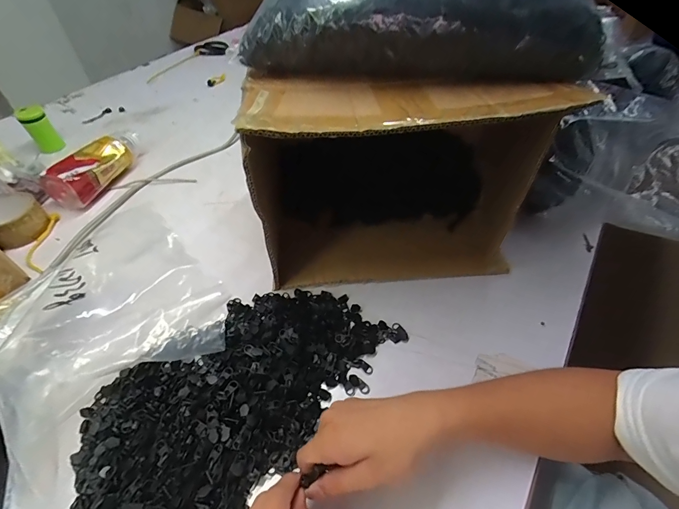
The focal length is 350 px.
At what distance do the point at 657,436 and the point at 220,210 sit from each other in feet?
2.04

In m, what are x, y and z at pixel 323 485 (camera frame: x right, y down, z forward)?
(-0.013, 0.190, 0.290)

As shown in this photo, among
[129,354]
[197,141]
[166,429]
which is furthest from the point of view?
[197,141]

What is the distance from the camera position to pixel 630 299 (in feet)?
1.76

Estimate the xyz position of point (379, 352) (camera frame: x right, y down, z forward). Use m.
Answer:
(0.048, 0.120, 0.433)

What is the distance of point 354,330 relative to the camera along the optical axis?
0.45 m

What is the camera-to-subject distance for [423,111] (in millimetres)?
335

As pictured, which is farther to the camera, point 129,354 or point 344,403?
point 129,354

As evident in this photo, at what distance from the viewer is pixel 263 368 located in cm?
40.3

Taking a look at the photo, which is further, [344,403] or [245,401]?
[245,401]

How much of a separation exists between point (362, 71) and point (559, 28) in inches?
8.29

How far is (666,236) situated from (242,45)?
59.1 centimetres

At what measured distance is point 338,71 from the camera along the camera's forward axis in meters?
0.40

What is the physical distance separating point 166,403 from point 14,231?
41.0 centimetres

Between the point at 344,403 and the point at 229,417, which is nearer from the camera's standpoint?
the point at 344,403

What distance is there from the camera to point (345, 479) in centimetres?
28.1

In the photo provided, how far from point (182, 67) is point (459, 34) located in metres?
0.93

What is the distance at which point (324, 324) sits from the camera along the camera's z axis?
0.44m

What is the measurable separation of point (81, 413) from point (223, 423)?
6.53 inches

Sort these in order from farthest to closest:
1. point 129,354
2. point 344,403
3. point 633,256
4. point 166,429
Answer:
1. point 633,256
2. point 129,354
3. point 166,429
4. point 344,403

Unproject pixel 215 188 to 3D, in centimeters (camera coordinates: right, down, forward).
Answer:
(-23.3, -12.5, 66.3)

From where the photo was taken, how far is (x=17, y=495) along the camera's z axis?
337mm

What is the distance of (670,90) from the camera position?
0.64m
